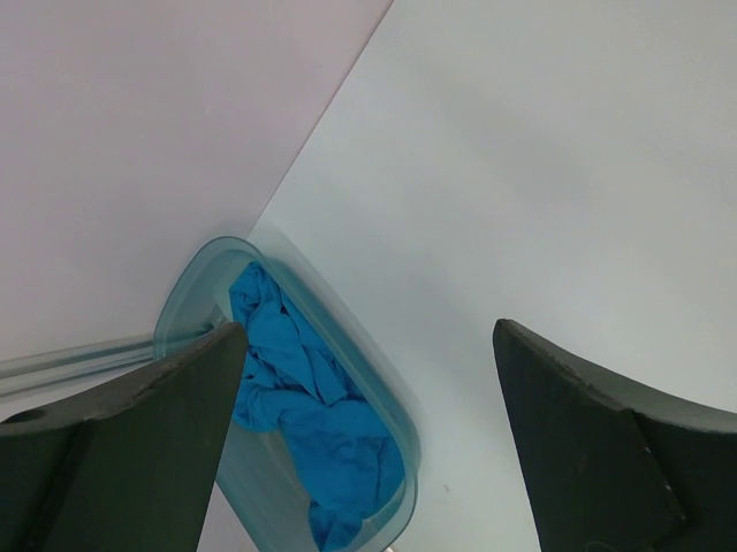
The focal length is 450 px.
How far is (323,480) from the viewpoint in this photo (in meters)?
0.48

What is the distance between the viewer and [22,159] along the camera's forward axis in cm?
32.8

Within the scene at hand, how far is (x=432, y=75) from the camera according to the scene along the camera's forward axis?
0.43 meters

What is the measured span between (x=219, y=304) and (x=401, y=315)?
0.928 feet

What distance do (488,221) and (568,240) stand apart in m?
0.07

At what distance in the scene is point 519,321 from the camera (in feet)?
1.32

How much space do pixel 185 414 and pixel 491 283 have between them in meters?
0.35

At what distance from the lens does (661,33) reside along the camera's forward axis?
33.0 centimetres

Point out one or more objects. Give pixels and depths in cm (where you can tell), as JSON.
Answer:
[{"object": "bright blue shirt", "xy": [305, 397], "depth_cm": 49.3}, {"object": "tub", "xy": [397, 420]}]

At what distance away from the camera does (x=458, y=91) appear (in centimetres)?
41.5

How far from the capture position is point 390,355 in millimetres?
477

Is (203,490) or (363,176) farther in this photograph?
(363,176)

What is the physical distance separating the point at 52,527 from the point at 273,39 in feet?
1.35

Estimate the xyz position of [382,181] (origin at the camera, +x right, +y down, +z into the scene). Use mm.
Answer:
(11, -102, 465)

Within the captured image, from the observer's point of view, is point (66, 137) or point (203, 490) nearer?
point (203, 490)

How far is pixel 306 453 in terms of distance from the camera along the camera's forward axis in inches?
19.58

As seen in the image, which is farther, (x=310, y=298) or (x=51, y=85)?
(x=310, y=298)

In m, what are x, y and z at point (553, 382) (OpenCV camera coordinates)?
(0.041, 0.023, 0.102)
